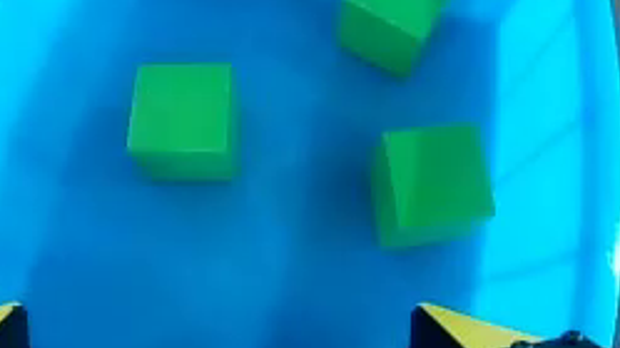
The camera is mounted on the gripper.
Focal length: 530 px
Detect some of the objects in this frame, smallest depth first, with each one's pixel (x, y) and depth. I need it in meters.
1. green cube: [429, 185]; 0.137 m
2. green cube: [183, 128]; 0.152 m

